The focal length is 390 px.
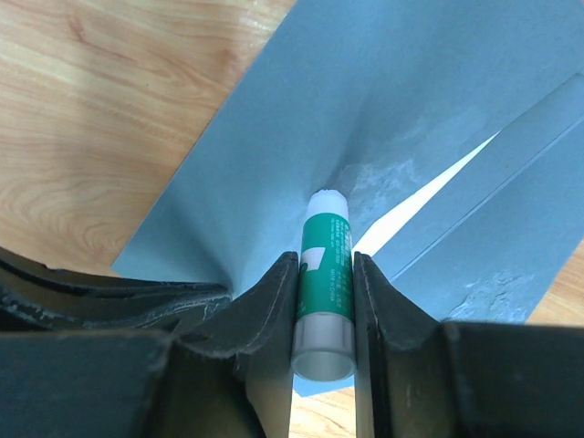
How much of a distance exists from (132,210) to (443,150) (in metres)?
0.143

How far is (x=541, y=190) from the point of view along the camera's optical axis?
0.507ft

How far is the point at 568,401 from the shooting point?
0.029m

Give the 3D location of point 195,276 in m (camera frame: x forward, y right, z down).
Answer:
(0.203, -0.048, 0.029)

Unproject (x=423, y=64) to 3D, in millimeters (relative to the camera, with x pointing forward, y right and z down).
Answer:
(141, 49, -58)

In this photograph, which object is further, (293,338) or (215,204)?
(215,204)

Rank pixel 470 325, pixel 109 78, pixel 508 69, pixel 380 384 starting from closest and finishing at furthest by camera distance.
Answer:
pixel 470 325
pixel 380 384
pixel 508 69
pixel 109 78

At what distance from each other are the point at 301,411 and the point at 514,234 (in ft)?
0.540

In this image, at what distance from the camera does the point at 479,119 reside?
14.7 cm

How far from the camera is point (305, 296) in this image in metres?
0.123

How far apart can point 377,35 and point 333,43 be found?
0.016m

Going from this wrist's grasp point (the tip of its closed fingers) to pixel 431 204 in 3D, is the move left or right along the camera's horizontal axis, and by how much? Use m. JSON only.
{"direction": "right", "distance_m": 0.054}

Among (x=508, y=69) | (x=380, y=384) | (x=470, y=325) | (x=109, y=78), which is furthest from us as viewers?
(x=109, y=78)

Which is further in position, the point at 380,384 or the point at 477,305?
the point at 477,305

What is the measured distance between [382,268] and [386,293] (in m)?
0.086

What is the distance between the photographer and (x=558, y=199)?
0.505 ft

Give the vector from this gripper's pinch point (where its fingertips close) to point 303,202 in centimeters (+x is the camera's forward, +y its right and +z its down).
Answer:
(2.5, -0.1, -2.5)

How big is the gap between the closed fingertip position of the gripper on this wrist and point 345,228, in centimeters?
2.0

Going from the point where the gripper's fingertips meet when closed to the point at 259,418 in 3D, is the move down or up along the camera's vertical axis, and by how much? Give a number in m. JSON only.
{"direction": "down", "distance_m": 0.018}

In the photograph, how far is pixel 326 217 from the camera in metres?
0.153

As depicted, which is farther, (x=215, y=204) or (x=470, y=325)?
(x=215, y=204)

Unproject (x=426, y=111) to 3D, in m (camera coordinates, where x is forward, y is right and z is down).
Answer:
(0.149, 0.053, -0.042)

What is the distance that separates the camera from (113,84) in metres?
0.164

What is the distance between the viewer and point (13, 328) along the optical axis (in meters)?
0.095

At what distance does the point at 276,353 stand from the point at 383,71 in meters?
0.109

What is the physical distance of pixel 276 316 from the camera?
3.54 inches
